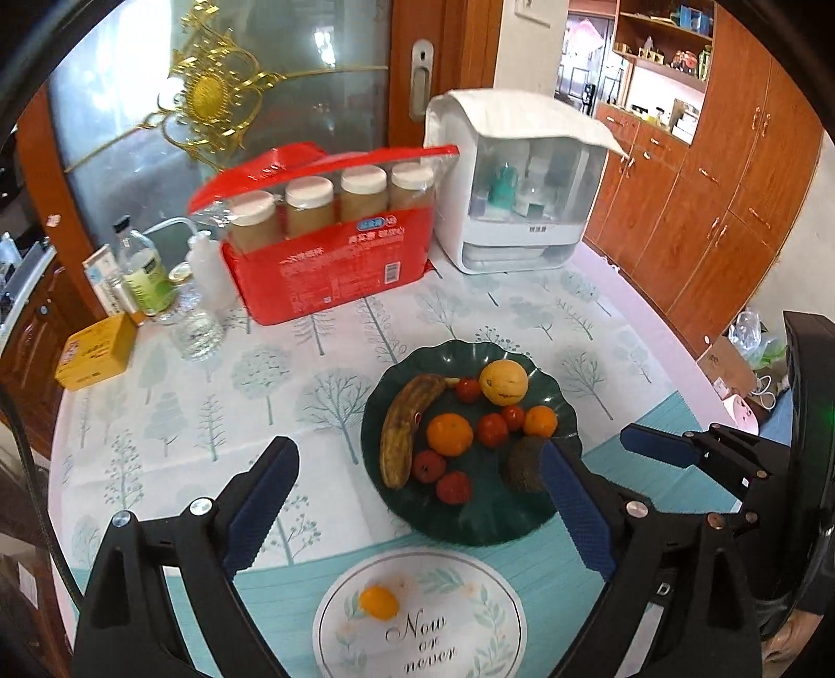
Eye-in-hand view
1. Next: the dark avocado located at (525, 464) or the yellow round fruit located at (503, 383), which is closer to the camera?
The dark avocado.
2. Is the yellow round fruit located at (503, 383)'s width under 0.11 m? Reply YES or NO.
YES.
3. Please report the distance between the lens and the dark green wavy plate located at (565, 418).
0.338 m.
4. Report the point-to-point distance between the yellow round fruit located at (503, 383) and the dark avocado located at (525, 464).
0.095 m.
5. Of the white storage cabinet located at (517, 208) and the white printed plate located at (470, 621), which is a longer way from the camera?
The white storage cabinet.
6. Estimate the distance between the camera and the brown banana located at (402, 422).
0.310 m.
